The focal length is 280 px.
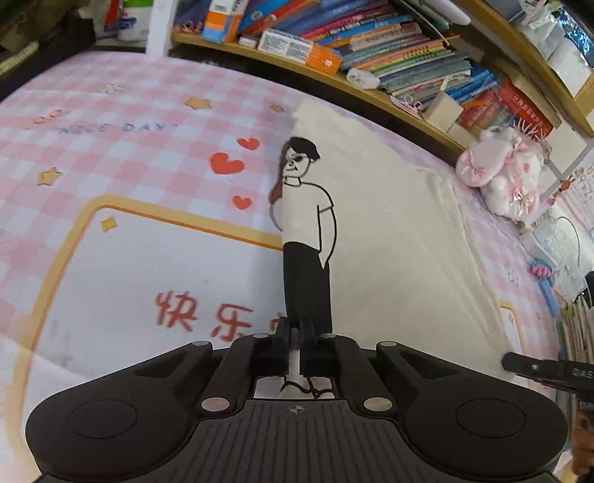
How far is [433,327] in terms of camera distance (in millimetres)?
206

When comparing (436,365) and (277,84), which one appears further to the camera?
(277,84)

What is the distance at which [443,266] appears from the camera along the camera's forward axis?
25.9 centimetres

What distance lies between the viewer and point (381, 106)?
435 millimetres

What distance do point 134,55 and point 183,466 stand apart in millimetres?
565

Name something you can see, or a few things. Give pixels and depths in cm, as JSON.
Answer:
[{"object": "pink checked mat", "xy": [130, 156], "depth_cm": 21.0}, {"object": "cream T-shirt", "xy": [390, 223], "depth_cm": 26.2}]

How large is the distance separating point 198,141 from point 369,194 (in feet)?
0.600

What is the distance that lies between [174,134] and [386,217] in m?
0.233

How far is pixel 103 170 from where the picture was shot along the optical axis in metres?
0.191

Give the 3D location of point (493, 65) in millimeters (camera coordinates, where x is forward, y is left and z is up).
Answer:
(402, -449, 434)

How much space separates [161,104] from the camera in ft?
0.882

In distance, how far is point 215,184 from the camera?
0.226m

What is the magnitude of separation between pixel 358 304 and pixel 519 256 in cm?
43.0

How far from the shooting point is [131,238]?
171 millimetres

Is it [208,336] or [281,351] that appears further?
[208,336]

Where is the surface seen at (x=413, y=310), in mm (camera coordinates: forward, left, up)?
(210, -94, -45)

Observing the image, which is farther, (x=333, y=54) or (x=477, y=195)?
(x=477, y=195)

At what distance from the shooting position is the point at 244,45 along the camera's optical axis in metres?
0.374
